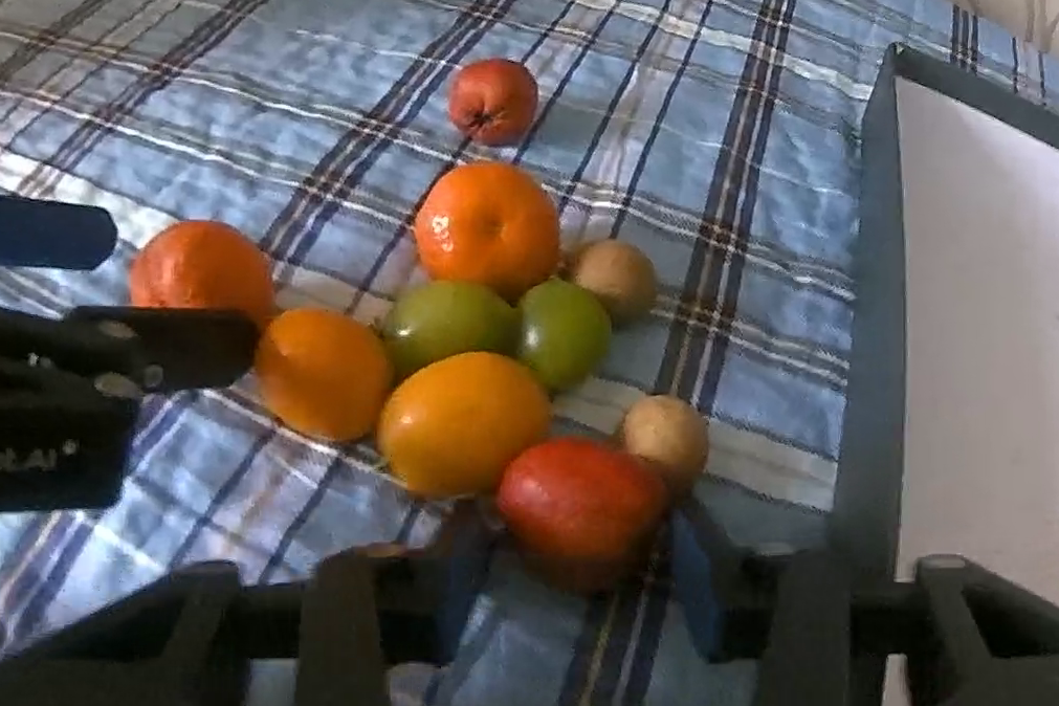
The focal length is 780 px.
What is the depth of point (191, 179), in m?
0.238
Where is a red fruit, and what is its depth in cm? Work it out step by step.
Position in the image: (491, 98)
Opposite edges: (448, 102), (538, 102)
Span in the image = 538 - 448 = 90 px
Real span ≈ 3.1 cm
Distance = focal length × real span / span in the image = 780 × 3.1 / 90 = 26.9 cm
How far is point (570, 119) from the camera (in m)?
0.284
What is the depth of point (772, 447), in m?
0.200
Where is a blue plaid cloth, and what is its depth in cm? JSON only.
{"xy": [701, 51], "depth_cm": 33.1}
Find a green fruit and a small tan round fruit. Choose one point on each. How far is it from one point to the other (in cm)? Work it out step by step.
Green fruit: at (567, 326), depth ≈ 19.3 cm
Small tan round fruit: at (613, 269), depth ≈ 20.9 cm
Gap in the image plane ≈ 2.0 cm
Depth gap = 20.9 - 19.3 = 1.6 cm
Distance = √(gap in the image plane² + depth gap²) = √(2.0² + 1.6²) = 2.6 cm
